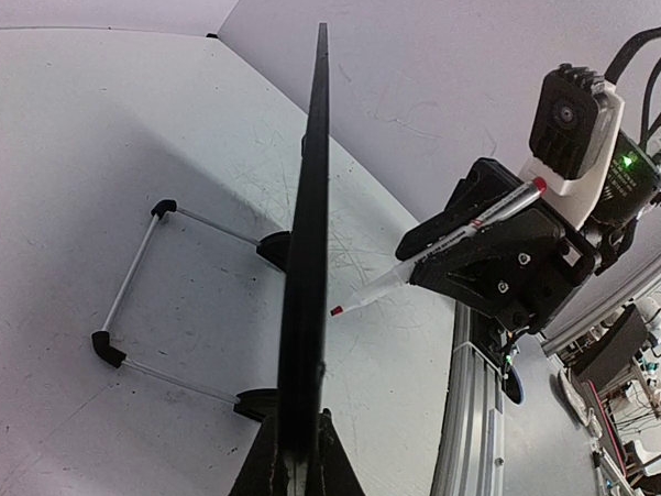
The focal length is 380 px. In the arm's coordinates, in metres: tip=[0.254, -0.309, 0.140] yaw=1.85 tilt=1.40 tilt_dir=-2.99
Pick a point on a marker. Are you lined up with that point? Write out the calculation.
Marker: at (525, 195)
Going straight down, the gripper lands at: (154, 495)
Offset right in the picture ≈ 0.090 m
Offset up in the picture ≈ 0.105 m
Picture right, in the arm's axes = (cos(yaw), sin(yaw)) = (cos(1.85), sin(1.85)) = (-0.276, 0.961)
Picture up, in the arm's axes = (-sin(yaw), cos(yaw)) = (-0.961, -0.276)
Move = offset right × picture right + offset up × picture up = 0.090 × (-0.276, 0.961) + 0.105 × (-0.961, -0.276) = (-0.126, 0.058) m
New position = tip + move = (0.254, -0.309) + (-0.126, 0.058) = (0.128, -0.251) m
Length of the move = √((-0.126)² + 0.058²) = 0.139 m
Lined up (within 0.02 m)? 0.139 ≥ 0.02, so no
